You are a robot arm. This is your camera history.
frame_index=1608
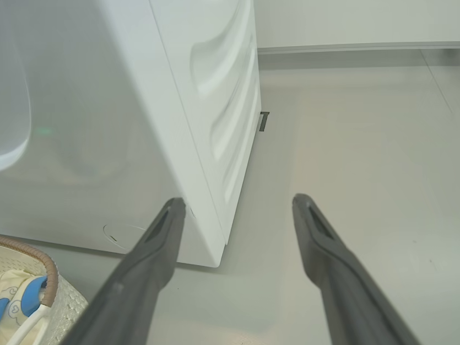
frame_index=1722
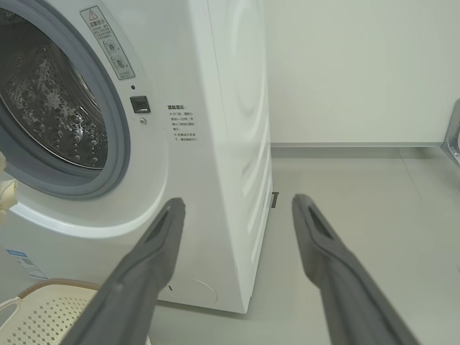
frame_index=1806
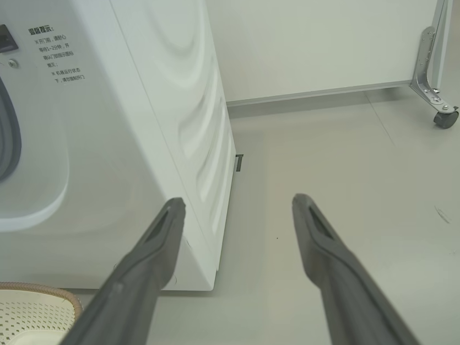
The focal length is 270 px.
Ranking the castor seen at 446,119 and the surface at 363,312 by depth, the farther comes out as the castor seen at 446,119.
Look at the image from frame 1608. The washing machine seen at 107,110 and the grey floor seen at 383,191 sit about 464 millimetres from each other.
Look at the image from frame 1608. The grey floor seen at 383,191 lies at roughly 475 millimetres from the camera.
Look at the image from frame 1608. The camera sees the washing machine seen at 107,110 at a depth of 204 millimetres.
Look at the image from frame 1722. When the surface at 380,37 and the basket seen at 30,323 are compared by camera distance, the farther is the surface at 380,37.
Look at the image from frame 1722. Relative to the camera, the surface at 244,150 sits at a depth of 468 millimetres.
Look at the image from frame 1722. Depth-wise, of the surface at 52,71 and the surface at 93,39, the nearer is the surface at 93,39.
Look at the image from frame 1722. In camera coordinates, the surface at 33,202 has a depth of 527 millimetres.
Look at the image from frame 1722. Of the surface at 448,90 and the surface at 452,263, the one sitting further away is the surface at 448,90.
